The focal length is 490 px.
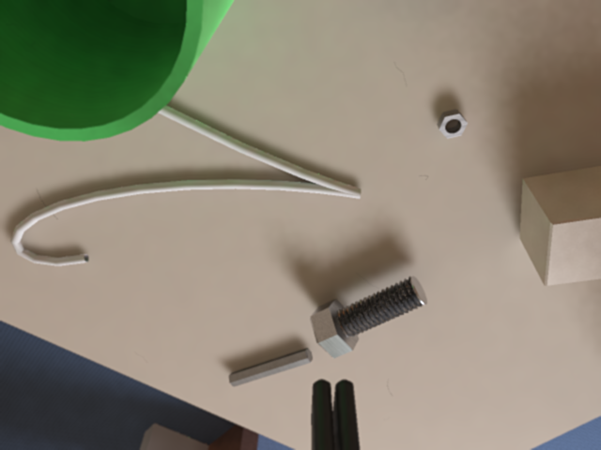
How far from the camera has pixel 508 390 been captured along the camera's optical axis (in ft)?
1.002

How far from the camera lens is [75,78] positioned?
0.426ft

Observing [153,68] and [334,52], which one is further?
[334,52]

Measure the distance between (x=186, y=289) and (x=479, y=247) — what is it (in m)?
0.151

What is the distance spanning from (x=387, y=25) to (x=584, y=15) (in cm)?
6.9

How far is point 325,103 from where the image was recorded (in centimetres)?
19.8

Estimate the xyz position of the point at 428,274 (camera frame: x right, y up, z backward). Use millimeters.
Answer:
(65, -25, -251)

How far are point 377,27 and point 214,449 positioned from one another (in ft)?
4.921

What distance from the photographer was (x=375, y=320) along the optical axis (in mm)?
244

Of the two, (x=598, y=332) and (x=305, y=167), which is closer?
(x=305, y=167)

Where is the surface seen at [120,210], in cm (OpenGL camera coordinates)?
(-8.5, 0.7, -23.3)

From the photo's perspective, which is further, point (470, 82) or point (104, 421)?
point (104, 421)

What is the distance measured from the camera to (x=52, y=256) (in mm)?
252

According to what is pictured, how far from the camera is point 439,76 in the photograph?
0.190 metres

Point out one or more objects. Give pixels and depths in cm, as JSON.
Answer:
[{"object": "bolt", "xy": [363, 315], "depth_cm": 24.5}, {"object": "nut", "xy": [454, 129], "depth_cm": 20.0}, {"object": "block", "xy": [562, 225], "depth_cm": 18.8}]

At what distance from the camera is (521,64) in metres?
0.186

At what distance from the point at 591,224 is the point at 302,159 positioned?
0.116m

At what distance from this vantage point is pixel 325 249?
0.798 ft
